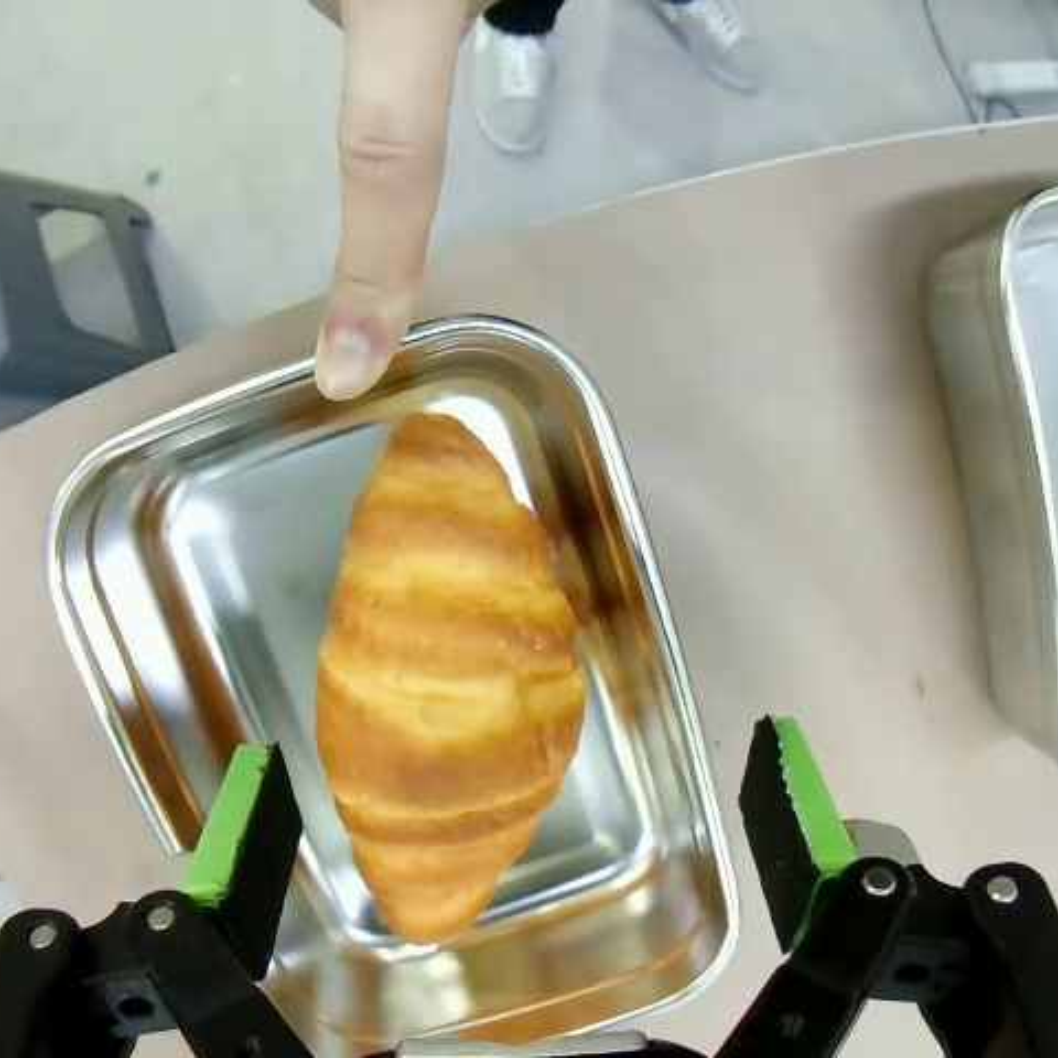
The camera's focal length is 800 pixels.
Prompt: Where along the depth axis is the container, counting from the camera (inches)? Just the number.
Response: 6.8

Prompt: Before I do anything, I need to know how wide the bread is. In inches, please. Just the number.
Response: 2.5

